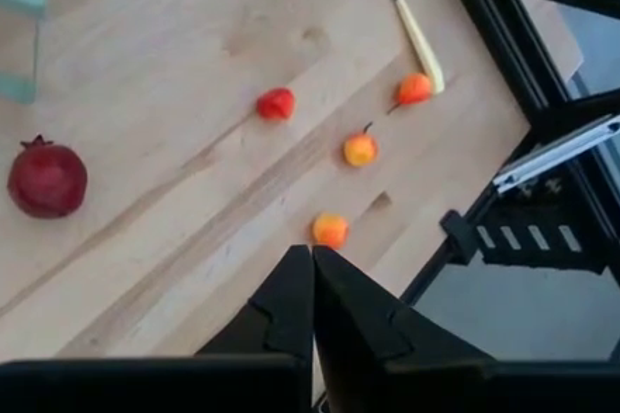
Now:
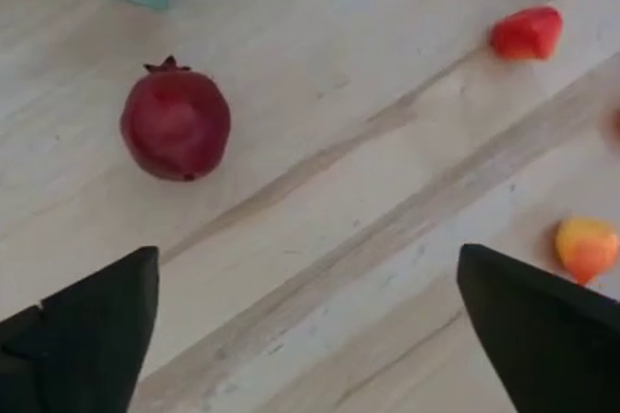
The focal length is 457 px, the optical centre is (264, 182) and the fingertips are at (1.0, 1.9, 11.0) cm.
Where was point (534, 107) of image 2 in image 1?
[290, 149]
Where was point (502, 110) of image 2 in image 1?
[269, 152]
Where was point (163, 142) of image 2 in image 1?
[41, 193]
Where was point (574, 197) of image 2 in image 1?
[322, 203]
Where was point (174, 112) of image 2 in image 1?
[48, 172]
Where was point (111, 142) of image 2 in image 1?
out of view
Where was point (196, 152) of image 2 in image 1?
[65, 197]
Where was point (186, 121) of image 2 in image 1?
[57, 177]
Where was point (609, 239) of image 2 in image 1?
[341, 226]
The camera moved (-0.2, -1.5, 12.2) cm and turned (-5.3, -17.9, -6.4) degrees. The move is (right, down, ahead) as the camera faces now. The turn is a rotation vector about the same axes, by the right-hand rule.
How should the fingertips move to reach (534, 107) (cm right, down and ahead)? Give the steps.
Match in image 1: (290, 149)
Lens distortion: small
Without the rotation = (290, 149) rotated by (5.3, 17.9, 6.4) degrees = (448, 114)
Disparity in x = 448 − 534 = -86 px
Pixels from centre = 448 − 264 = 184 px
Depth = (focal length × move right − pixels from centre × move ahead) / disparity = (457 × (-0.2) − 184 × 12.2) / (-86) = (-91.4 − 2244.8) / (-86) = -2336.2 / (-86) = 27.2 cm
Right of the camera ≈ 16.3 cm
Down from the camera ≈ -4.5 cm
From the fingertips = (right, down, depth) − fingertips = (16.3, -4.5, 27.2) − (1.0, 1.9, 11.0) = (15.3, -6.4, 16.2) cm
Between the fingers? no
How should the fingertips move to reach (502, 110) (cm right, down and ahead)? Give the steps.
Match in image 1: (269, 152)
Lens distortion: small
Without the rotation = (269, 152) rotated by (5.3, 17.9, 6.4) degrees = (424, 115)
Disparity in x = 424 − 502 = -78 px
Pixels from centre = 424 − 264 = 160 px
Depth = (focal length × move right − pixels from centre × move ahead) / disparity = (457 × (-0.2) − 160 × 12.2) / (-78) = (-91.4 − 1952) / (-78) = -2043.4 / (-78) = 26.2 cm
Right of the camera ≈ 13.8 cm
Down from the camera ≈ -4.2 cm
From the fingertips = (right, down, depth) − fingertips = (13.8, -4.2, 26.2) − (1.0, 1.9, 11.0) = (12.8, -6.1, 15.2) cm
Between the fingers? no
